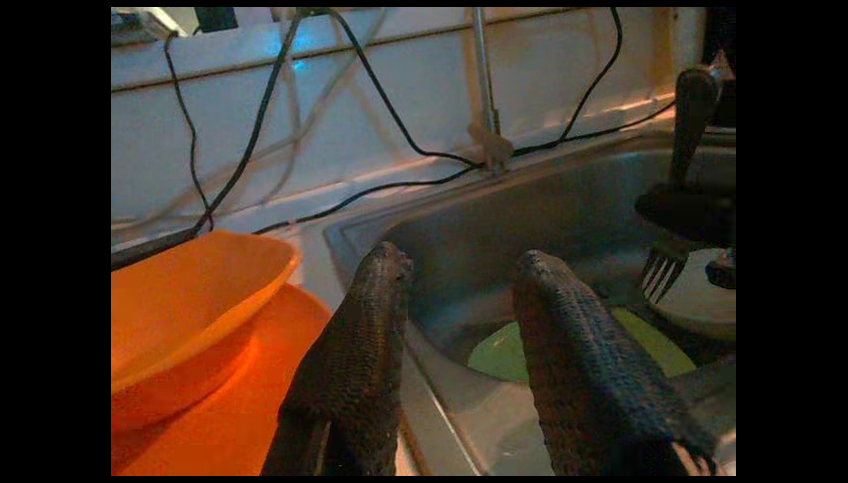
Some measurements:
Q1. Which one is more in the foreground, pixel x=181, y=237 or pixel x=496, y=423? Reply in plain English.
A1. That's pixel x=496, y=423.

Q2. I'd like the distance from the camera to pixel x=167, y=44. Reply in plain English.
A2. It's roughly 399 millimeters from the lens.

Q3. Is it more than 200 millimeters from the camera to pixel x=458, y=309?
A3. Yep

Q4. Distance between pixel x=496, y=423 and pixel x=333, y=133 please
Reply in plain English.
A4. About 427 millimeters apart.

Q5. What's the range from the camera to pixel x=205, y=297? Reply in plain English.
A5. It's 291 millimeters away.

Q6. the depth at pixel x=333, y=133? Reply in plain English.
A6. About 510 millimeters.

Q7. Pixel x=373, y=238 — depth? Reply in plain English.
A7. About 438 millimeters.

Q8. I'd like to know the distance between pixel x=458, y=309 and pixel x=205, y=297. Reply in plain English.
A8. About 312 millimeters.

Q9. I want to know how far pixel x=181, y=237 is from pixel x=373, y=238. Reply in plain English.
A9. Estimated: 220 millimeters.

